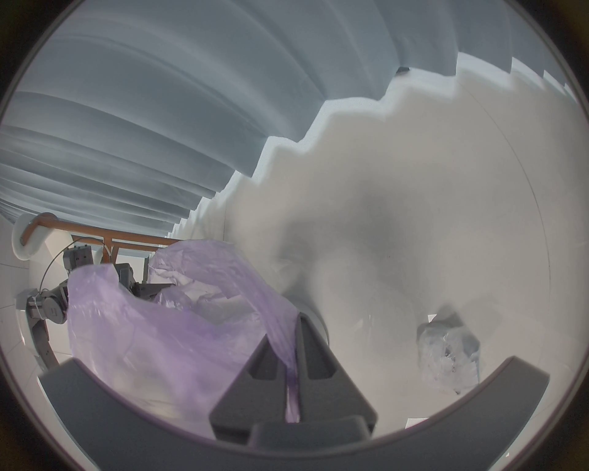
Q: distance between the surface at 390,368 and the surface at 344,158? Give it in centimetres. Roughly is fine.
Around 38 cm.

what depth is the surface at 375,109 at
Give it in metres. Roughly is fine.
I'd estimate 0.26 m.

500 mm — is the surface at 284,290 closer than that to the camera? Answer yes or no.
yes

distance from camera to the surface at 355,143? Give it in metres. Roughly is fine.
0.28 m or so.

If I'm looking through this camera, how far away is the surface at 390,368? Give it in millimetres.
177 mm.

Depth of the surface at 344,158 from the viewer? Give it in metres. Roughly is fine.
Close to 0.29 m.

